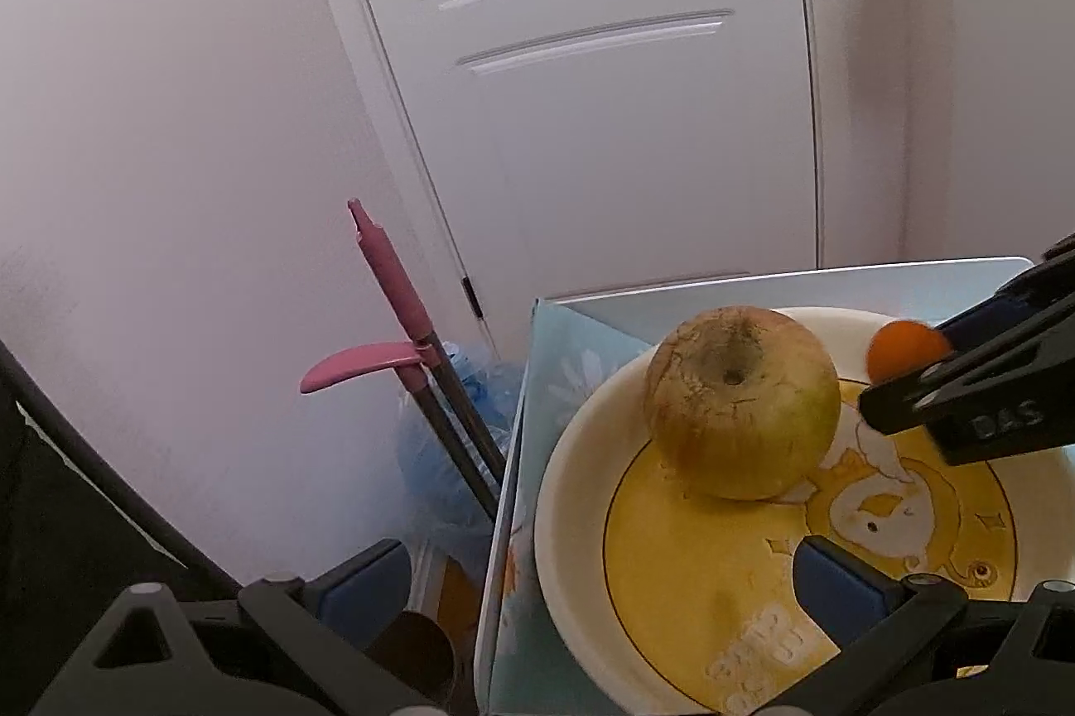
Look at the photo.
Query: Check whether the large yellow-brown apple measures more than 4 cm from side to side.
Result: yep
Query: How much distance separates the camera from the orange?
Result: 19.4 cm
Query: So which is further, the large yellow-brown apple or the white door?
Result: the white door
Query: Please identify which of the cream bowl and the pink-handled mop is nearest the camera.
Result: the cream bowl
